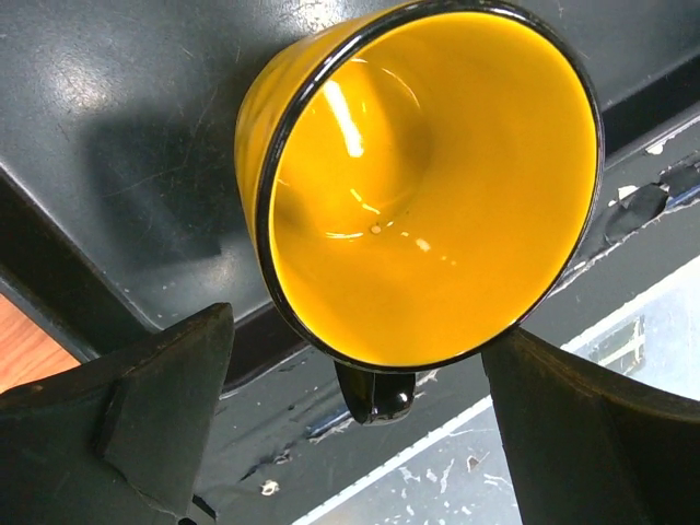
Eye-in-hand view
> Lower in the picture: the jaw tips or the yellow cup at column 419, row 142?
the jaw tips
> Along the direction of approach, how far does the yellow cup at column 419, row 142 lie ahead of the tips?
5.7 cm
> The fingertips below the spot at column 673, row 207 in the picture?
yes
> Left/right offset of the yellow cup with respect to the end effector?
right by 2.3 cm
